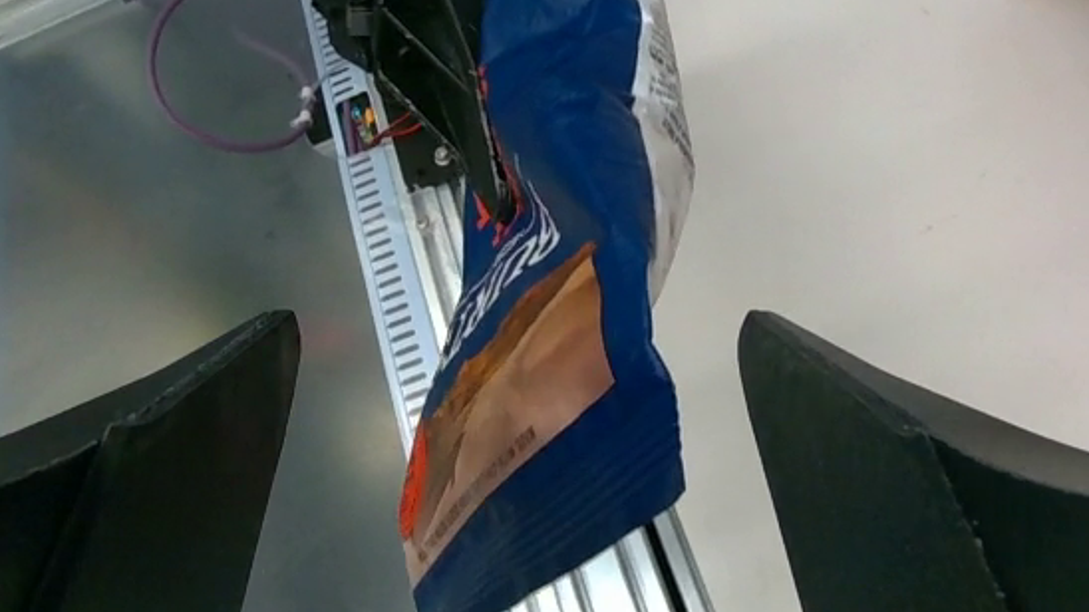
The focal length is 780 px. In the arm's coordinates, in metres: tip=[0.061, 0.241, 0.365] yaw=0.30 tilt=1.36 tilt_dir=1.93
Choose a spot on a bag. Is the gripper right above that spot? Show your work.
Bag: at (545, 452)
Spot straight below the gripper: (515, 328)
Error right in the picture ~ 0.008 m
Error up in the picture ~ -0.025 m
Picture right, in the arm's axes = (cos(yaw), sin(yaw)) = (cos(0.30), sin(0.30)) = (0.955, 0.296)
Picture up, in the arm's axes = (-sin(yaw), cos(yaw)) = (-0.296, 0.955)
Move = error right * picture right + error up * picture up = 0.008 * (0.955, 0.296) + (-0.025) * (-0.296, 0.955) = (0.015, -0.022) m
New position = tip + move = (0.061, 0.241) + (0.015, -0.022) = (0.076, 0.219) m
Distance to move = sqrt(0.015**2 + (-0.022)**2) = 0.027 m
Lined up (within 0.02 m)? 0.027 >= 0.02, so no
